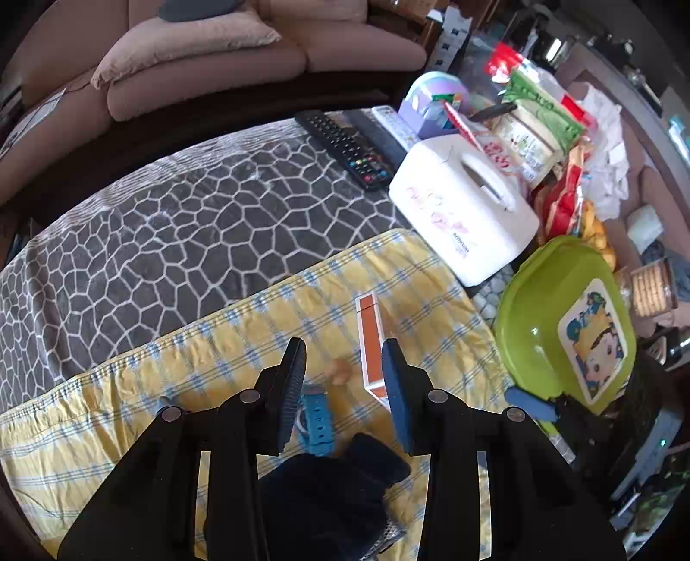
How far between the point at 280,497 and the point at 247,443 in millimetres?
149

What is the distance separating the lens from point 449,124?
38.8 centimetres

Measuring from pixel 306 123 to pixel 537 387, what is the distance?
1.599ft

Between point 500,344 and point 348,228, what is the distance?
0.761 ft

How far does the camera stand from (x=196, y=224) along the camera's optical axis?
26.4 cm

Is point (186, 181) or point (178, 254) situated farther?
point (186, 181)

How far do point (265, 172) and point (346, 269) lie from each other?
169 millimetres

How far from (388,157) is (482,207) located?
186 millimetres

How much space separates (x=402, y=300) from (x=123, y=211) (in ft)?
1.18

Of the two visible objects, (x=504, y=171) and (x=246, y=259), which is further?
(x=504, y=171)

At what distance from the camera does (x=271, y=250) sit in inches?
10.72

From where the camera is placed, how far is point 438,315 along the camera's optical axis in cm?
27.7

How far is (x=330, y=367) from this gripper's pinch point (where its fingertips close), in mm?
114

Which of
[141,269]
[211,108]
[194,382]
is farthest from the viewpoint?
[211,108]

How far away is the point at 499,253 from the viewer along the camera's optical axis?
0.24 metres

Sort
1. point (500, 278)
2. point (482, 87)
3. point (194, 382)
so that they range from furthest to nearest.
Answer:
point (482, 87), point (500, 278), point (194, 382)

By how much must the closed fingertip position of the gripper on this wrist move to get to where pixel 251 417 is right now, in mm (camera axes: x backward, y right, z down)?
(59, -28, 8)

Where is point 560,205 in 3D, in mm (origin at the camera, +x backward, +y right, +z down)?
(-278, 314, -105)

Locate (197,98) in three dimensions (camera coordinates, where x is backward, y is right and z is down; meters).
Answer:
(-0.555, -0.420, -0.521)

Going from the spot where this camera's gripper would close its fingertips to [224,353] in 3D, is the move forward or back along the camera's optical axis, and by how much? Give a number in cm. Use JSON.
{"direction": "forward", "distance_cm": 8.5}

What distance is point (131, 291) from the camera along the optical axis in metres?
0.21

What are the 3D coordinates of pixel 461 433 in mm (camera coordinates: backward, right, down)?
(-60, 33, 43)

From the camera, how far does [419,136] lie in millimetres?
405

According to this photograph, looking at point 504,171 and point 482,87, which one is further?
point 482,87

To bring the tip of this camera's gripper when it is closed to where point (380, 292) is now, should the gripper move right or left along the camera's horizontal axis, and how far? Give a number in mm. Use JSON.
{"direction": "right", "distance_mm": 39}

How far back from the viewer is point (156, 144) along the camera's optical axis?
1.953 ft

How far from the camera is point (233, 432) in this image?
61 mm
